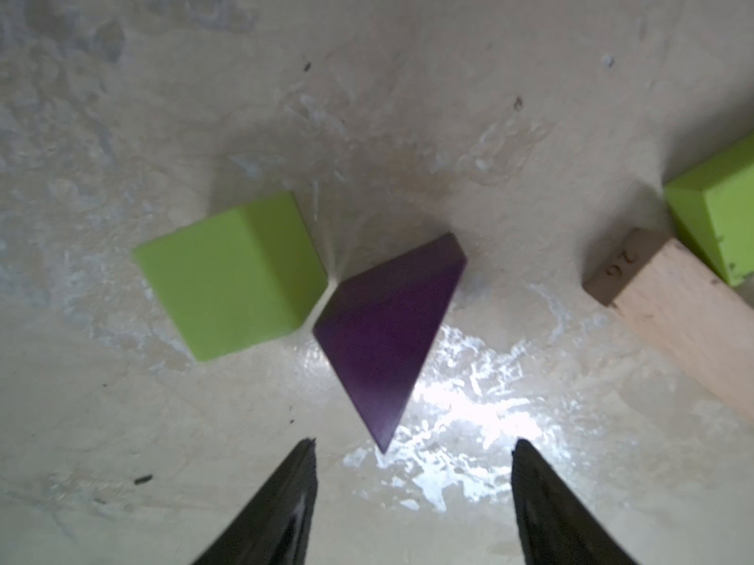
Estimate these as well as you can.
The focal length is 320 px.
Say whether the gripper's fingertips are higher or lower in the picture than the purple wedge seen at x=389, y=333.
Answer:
Lower
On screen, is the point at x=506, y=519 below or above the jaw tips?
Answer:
Below
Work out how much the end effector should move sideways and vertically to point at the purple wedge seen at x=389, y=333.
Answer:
Left 0.7 cm, up 4.1 cm
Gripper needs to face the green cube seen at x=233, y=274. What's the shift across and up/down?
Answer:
Left 4.1 cm, up 5.6 cm
